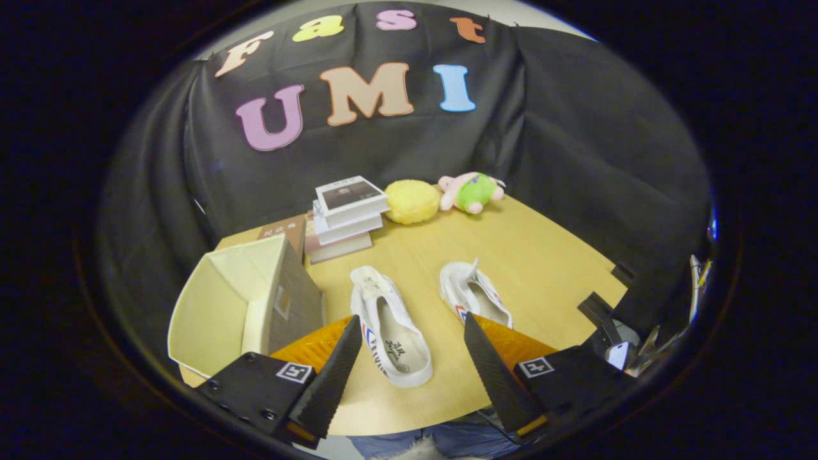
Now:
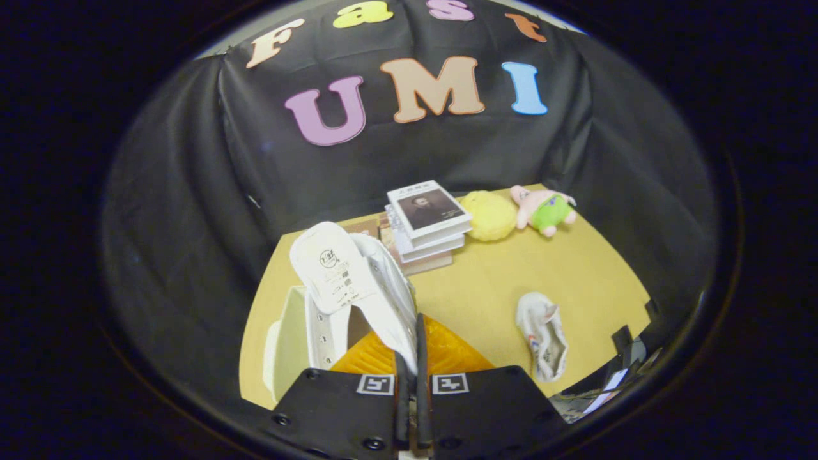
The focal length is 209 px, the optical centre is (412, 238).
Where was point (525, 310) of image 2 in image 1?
[447, 278]
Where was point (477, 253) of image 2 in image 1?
[400, 236]
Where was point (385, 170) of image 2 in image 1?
[319, 172]
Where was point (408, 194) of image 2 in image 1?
[333, 187]
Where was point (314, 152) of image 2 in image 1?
[256, 157]
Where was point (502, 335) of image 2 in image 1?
[426, 309]
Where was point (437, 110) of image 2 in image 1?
[367, 112]
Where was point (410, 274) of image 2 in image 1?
[329, 257]
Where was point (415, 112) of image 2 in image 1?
[347, 115]
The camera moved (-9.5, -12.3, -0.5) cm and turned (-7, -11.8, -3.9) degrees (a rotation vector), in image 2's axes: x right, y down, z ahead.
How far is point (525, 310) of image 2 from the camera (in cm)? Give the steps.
In image 1: (447, 278)
Lens distortion: too large to triangulate
Estimated depth ≈ 36.0 cm
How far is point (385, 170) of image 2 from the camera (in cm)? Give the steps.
In image 1: (319, 172)
Lens distortion: too large to triangulate
Estimated depth ≈ 80.7 cm
